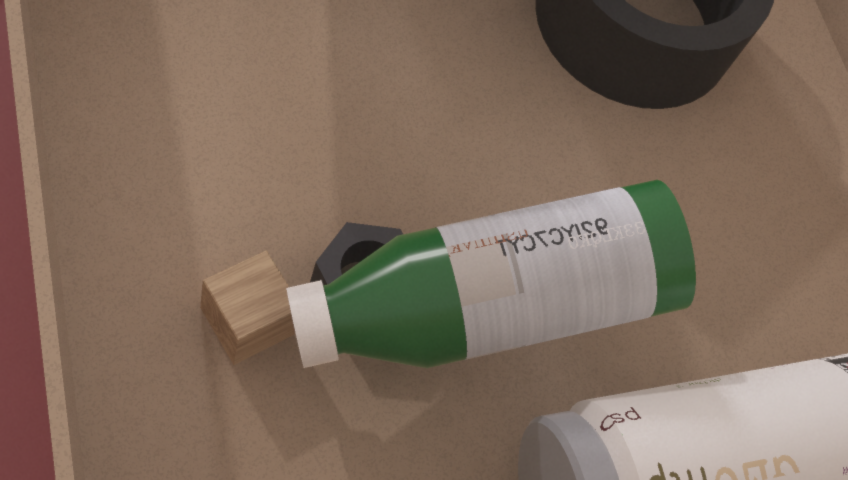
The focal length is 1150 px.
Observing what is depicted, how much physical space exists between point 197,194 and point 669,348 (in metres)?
0.211

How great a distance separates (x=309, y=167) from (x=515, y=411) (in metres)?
0.136

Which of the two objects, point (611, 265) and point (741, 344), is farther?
point (741, 344)

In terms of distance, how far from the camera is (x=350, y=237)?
18.15 inches

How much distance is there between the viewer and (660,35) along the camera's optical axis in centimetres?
50.6

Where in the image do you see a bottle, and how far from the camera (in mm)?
(504, 281), 404 mm

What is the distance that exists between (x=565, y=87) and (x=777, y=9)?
135 mm

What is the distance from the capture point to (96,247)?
45.8 cm

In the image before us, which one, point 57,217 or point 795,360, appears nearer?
point 57,217

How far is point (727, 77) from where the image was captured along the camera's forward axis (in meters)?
0.566

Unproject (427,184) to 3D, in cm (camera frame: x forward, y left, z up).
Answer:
(50.3, -0.2, 2.4)

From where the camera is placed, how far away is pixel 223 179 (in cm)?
48.4

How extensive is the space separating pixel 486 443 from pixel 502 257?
0.090 meters

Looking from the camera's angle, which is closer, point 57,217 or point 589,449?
point 589,449

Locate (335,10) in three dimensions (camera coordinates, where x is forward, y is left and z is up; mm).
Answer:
(535, 41, 107)

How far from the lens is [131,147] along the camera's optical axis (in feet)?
1.580

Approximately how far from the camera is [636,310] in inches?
16.52

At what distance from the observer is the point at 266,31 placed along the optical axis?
52.2 centimetres
